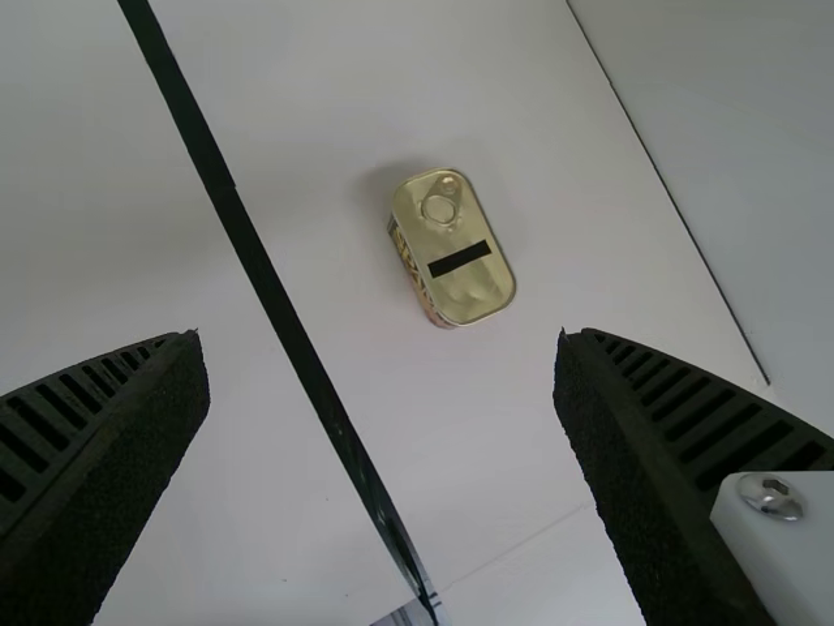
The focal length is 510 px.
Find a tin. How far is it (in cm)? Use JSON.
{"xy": [459, 270], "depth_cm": 32.6}
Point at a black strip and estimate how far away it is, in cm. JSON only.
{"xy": [201, 144], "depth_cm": 35.6}
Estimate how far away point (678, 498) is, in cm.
6.6
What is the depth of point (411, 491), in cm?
34.9
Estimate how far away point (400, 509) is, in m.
0.35
